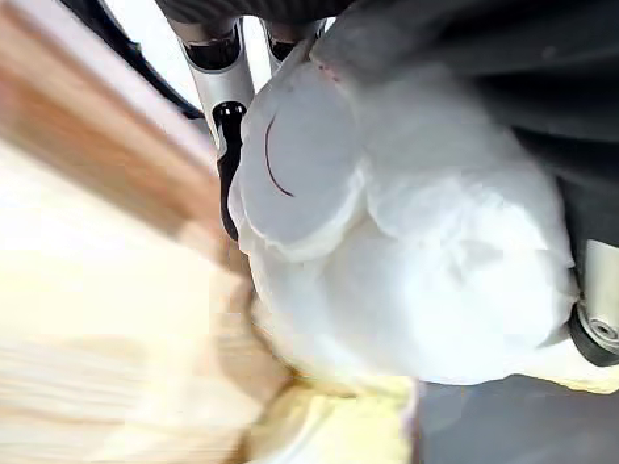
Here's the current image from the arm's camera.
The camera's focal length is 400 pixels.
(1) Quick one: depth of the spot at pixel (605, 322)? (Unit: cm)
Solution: It's roughly 7.4 cm from the lens.
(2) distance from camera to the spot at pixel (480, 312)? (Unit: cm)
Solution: Looks like 7.7 cm.
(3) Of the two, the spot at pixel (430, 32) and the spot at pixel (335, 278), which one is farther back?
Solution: The spot at pixel (335, 278) is the more distant one.
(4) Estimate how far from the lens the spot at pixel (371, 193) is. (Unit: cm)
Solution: It's about 7.8 cm away.
